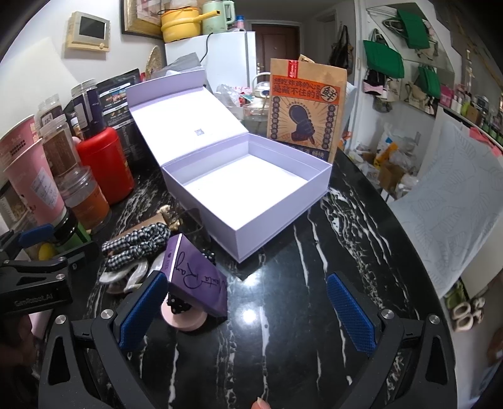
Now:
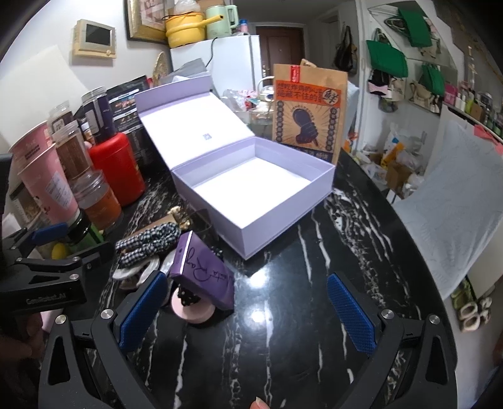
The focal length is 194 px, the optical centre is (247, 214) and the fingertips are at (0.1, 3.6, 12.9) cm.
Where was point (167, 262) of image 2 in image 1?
[156, 266]
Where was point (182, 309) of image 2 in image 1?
[172, 317]
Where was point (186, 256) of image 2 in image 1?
[175, 261]
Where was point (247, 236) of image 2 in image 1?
[241, 237]
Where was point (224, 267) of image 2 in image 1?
[216, 272]
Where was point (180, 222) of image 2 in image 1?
[169, 222]
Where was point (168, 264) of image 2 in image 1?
[157, 268]
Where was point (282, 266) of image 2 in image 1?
[277, 269]
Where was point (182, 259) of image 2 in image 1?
[171, 264]
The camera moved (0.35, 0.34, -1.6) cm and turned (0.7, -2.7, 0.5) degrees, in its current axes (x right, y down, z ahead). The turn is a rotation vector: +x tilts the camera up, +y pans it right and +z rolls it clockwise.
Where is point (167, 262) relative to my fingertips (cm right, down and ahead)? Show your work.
Match in image 1: (156, 266)
Lens distortion: too large to triangulate
Depth by eye: about 22.3 cm
Right of the camera: about -10.1 cm
Down from the camera: about 6.0 cm
Offset = (right, down, depth) - fingertips = (-10.1, 6.0, 22.3) - (0.1, 3.6, 12.9) = (-10.2, 2.4, 9.4) cm
Between the fingers? no
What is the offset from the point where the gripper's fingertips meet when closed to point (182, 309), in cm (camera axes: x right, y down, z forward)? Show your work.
Match in image 1: (172, 317)
Lens distortion: too large to triangulate
Depth by eye: about 18.9 cm
Right of the camera: about -7.3 cm
Down from the camera: about 10.6 cm
Offset = (right, down, depth) - fingertips = (-7.3, 10.6, 18.9) - (0.1, 3.6, 12.9) = (-7.4, 7.0, 6.0) cm
Between the fingers? no
